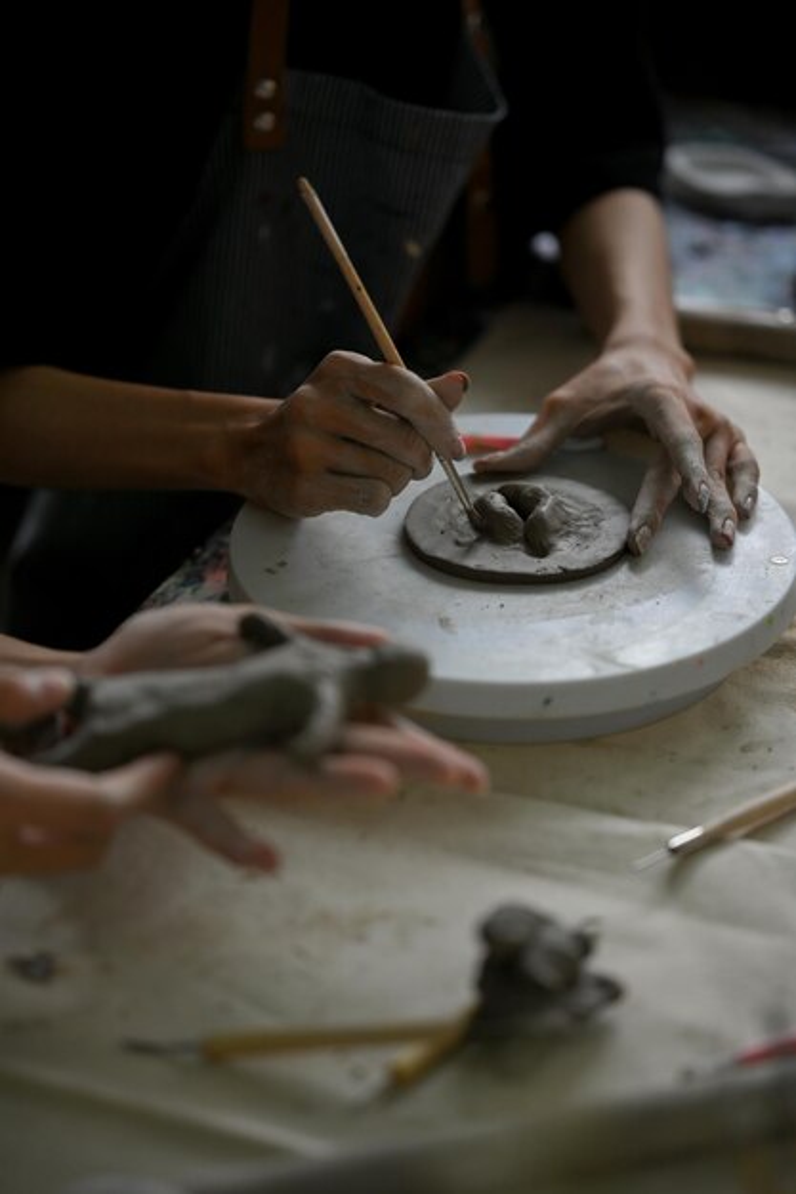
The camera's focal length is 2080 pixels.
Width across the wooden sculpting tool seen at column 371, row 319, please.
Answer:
Roughly 0.6 cm.
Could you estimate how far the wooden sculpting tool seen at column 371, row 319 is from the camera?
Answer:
Roughly 97.6 cm.
